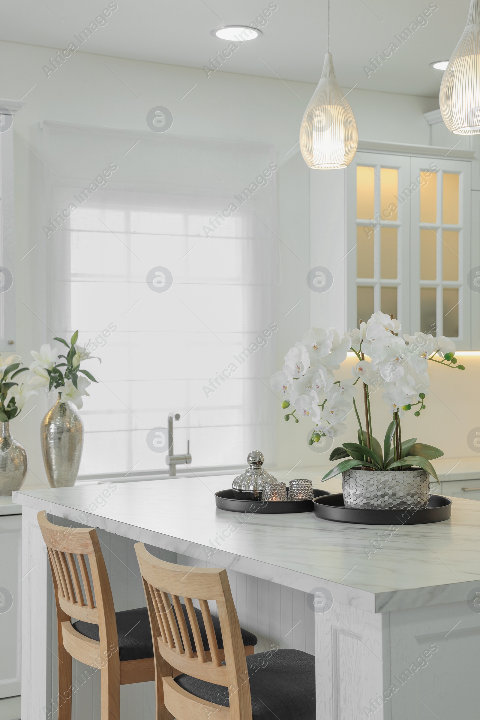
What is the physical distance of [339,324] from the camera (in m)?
3.82

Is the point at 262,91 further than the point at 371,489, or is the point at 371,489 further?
the point at 262,91

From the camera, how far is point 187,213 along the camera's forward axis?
3.79 meters

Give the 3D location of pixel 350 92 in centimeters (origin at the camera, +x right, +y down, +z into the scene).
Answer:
(59, -142, 416)

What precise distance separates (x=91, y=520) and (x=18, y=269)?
1743 mm

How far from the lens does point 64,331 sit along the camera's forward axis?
3516 mm

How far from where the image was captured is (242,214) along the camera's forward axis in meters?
3.89

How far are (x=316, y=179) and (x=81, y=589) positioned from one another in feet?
8.53

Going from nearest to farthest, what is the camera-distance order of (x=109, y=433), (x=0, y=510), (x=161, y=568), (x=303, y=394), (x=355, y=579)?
(x=355, y=579)
(x=161, y=568)
(x=303, y=394)
(x=0, y=510)
(x=109, y=433)

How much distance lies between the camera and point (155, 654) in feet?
5.68

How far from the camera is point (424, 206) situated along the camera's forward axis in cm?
396

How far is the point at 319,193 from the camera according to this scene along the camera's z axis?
13.0ft

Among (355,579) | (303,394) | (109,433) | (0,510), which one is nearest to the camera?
(355,579)

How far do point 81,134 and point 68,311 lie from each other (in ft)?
2.68

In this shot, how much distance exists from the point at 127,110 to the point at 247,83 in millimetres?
654

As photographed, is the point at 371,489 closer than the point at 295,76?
Yes

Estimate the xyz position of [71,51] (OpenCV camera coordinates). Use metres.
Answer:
(-0.77, -1.41, 3.56)

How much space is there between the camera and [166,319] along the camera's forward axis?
3.75 meters

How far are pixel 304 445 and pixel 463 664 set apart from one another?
277 centimetres

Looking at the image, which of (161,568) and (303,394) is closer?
(161,568)

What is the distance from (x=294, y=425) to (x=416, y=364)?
89.2 inches

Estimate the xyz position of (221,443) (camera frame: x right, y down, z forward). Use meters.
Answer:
(-0.09, 0.41, 3.85)

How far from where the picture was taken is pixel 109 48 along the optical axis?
357cm
